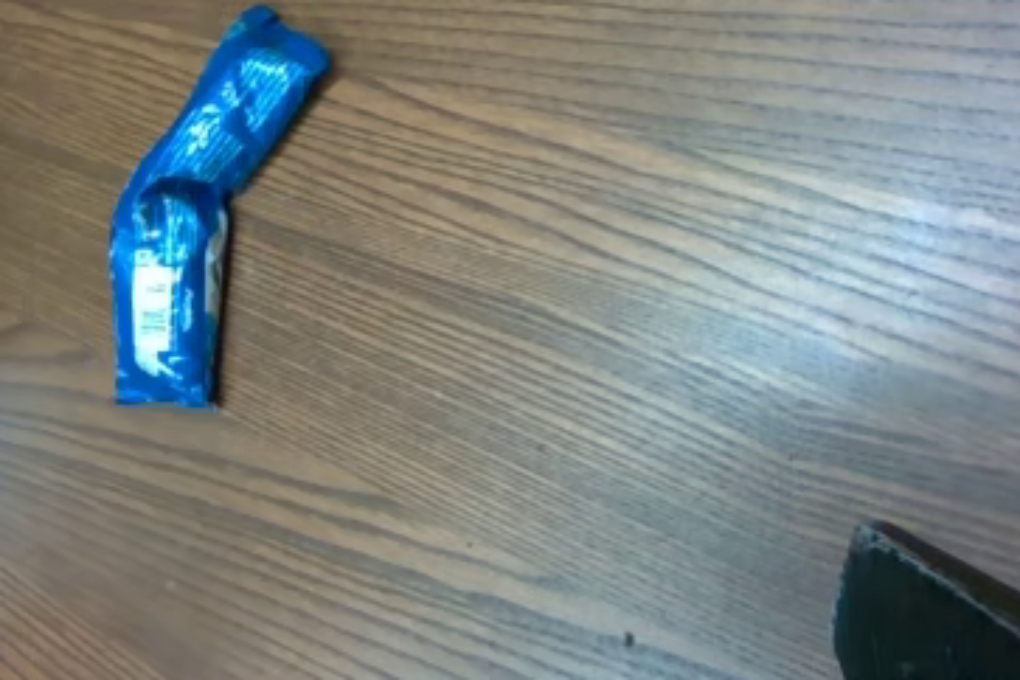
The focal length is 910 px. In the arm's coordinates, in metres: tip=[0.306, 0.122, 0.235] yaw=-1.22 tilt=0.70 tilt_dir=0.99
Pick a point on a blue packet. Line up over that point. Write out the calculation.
Blue packet: pixel (265, 68)
Where the gripper would land: (714, 413)
Error right in the picture ≈ -0.175 m
Error up in the picture ≈ 0.140 m
Picture right, in the arm's axes = (cos(yaw), sin(yaw)) = (cos(-1.22), sin(-1.22)) = (0.344, -0.939)
Picture up, in the arm's axes = (-sin(yaw), cos(yaw)) = (0.939, 0.344)
Move = error right × picture right + error up × picture up = -0.175 × (0.344, -0.939) + 0.140 × (0.939, 0.344) = (0.071, 0.212) m
Target = tip + move = (0.306, 0.122) + (0.071, 0.212) = (0.377, 0.334) m
Distance to move = √(0.071² + 0.212²) = 0.224 m
Lined up before the move (within 0.02 m)? 0.224 ≥ 0.02, so no
